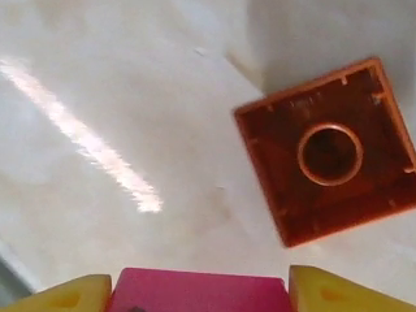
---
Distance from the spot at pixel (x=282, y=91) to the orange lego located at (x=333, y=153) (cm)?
2.3 cm
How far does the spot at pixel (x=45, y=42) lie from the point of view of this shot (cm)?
13.7 cm
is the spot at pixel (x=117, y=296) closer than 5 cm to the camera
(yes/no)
No
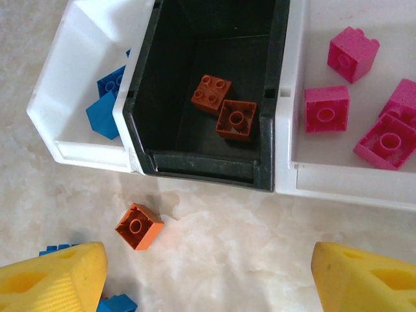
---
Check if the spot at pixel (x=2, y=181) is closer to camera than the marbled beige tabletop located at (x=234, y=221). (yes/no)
No
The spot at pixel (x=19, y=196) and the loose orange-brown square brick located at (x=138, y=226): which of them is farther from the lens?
The spot at pixel (x=19, y=196)
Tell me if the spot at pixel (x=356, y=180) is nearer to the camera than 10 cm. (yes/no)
No
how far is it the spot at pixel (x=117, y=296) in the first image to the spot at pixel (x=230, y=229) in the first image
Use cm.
5.9 cm
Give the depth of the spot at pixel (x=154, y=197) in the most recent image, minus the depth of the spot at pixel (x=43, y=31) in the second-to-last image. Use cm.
12.9 cm
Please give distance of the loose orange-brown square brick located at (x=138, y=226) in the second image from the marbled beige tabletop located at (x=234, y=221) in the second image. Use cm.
9.1 cm
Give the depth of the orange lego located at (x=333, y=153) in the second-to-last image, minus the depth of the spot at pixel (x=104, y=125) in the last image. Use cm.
-16.0 cm
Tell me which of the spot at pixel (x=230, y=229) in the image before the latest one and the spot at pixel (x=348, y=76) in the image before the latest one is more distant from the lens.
The spot at pixel (x=230, y=229) in the image before the latest one
